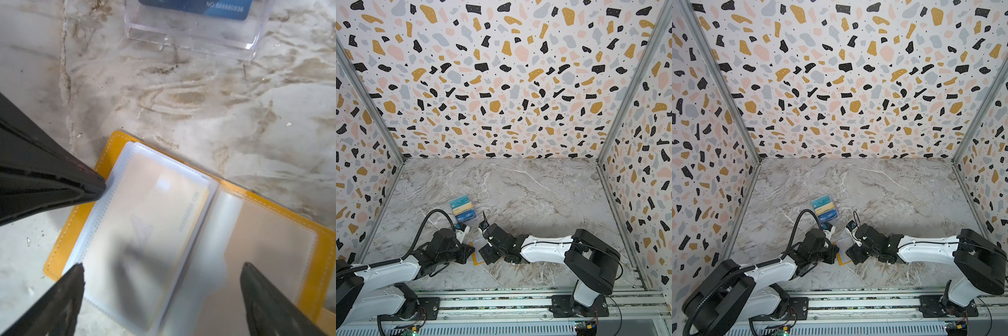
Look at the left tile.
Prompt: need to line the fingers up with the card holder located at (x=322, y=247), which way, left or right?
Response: Right

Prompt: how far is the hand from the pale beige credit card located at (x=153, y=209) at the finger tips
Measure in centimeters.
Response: About 3 cm

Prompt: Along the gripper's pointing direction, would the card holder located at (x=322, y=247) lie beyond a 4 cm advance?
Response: No

